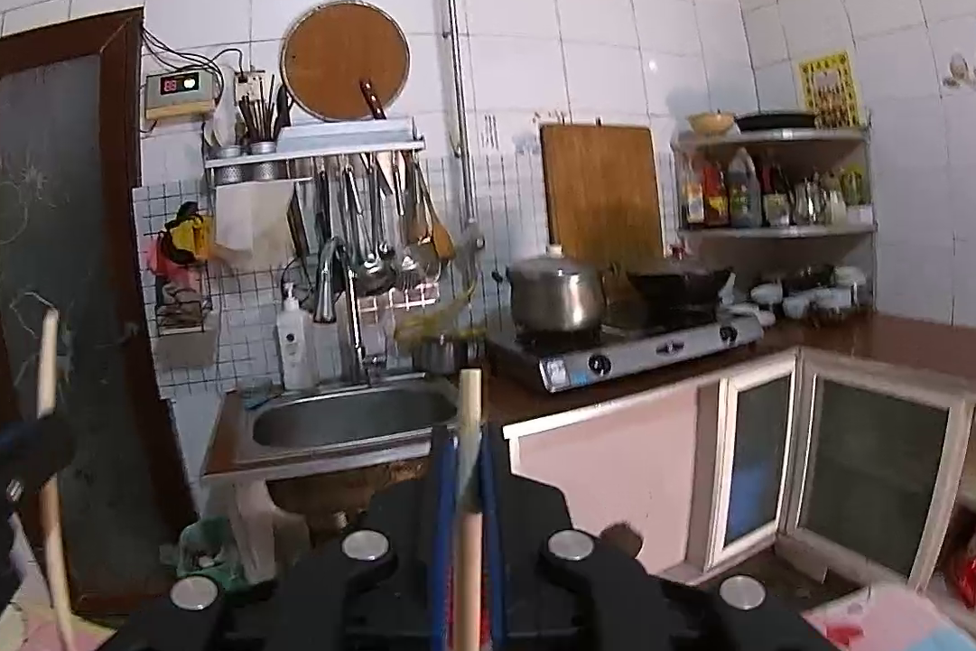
**Distance between the pot at x=559, y=296 and the gas stove at x=624, y=348 please
Tell me briefly.**
Looks like 0.20 m.

**is the pot at x=559, y=296 over 0.29 m wide
Answer yes or no.**
no

**Find the depth of the gas stove at x=624, y=348. Tell me briefly.**
Looks like 1.26 m.

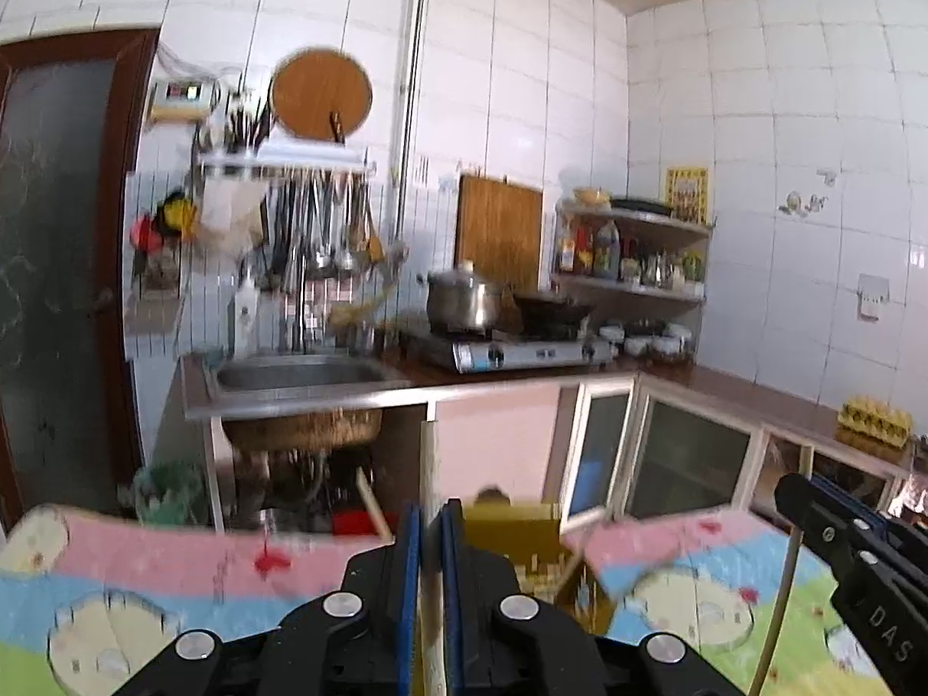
**Distance between the cartoon-print quilt at x=698, y=576 and the pot at x=465, y=303 please
Tell me briefly.**
Looks like 1.10 m.

**Find the depth of the pot at x=465, y=303. Tell me briefly.**
Looks like 1.43 m.

